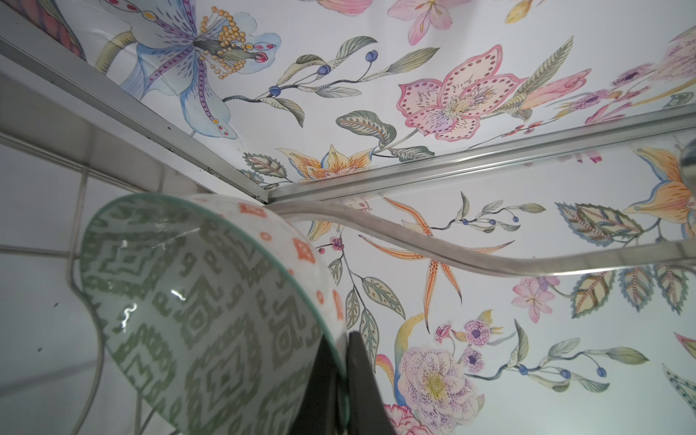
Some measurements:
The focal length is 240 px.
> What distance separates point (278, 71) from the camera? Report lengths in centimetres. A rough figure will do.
Somewhere near 24 centimetres.
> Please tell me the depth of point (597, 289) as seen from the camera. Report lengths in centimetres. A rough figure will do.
39 centimetres from the camera.
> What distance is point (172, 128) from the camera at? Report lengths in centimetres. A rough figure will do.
Maybe 25 centimetres.
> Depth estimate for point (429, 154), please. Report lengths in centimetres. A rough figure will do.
Estimated at 43 centimetres.
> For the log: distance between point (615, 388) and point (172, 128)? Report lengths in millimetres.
My estimate is 668 millimetres.
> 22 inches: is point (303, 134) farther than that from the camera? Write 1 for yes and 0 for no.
0
